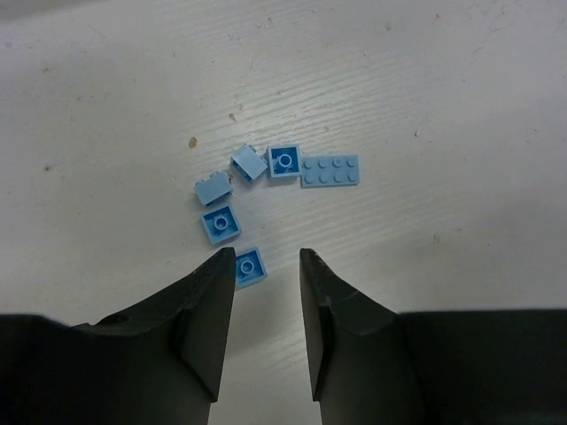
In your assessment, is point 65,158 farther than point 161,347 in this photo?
Yes

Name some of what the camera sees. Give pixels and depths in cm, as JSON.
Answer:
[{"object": "tiny light-blue square brick", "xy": [249, 266], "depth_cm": 17.5}, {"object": "tipped brick", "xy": [213, 188], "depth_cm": 16.4}, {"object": "white table", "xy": [443, 88], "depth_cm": 20.3}, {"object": "flat light-blue eight-stud plate", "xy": [330, 170], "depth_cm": 18.7}]

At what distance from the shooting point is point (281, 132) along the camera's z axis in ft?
0.61

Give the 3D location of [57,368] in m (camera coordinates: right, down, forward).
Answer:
(-0.025, 0.017, 0.038)

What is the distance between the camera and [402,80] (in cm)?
19.9

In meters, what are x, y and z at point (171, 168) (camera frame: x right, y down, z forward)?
(-0.058, -0.025, 0.176)

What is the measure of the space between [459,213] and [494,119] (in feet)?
0.21

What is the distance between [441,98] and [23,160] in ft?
0.74

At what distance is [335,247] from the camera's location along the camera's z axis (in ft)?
0.62

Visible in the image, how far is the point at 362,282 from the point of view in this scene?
0.620ft

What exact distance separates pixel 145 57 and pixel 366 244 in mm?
152

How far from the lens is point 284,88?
0.19m

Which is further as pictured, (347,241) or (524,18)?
(524,18)

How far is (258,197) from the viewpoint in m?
0.18

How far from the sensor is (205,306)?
9.1 cm

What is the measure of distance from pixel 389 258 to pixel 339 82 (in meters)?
0.10

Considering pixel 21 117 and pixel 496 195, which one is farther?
pixel 496 195

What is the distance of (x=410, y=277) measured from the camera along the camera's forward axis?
0.636 feet
